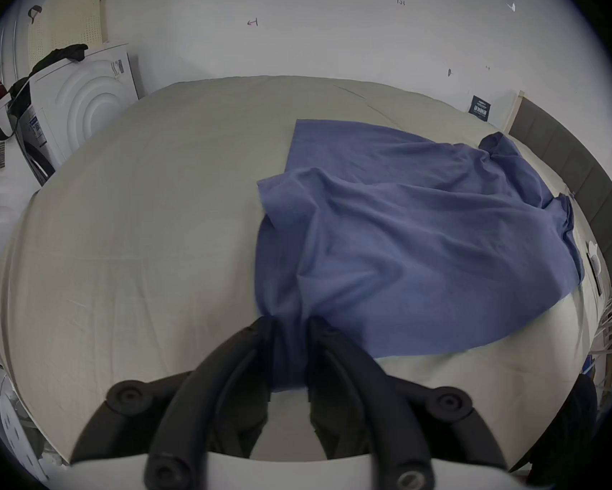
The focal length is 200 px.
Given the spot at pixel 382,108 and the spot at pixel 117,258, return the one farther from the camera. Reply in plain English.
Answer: The more distant is the spot at pixel 382,108.
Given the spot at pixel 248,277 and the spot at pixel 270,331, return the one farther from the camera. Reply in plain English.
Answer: The more distant is the spot at pixel 248,277.
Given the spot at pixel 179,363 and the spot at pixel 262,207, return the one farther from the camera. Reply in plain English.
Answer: The more distant is the spot at pixel 262,207.
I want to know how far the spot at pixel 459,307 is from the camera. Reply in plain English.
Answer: The spot at pixel 459,307 sits about 14.2 centimeters away.
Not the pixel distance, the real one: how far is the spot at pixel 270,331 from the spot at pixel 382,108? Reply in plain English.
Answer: About 51.1 centimeters apart.
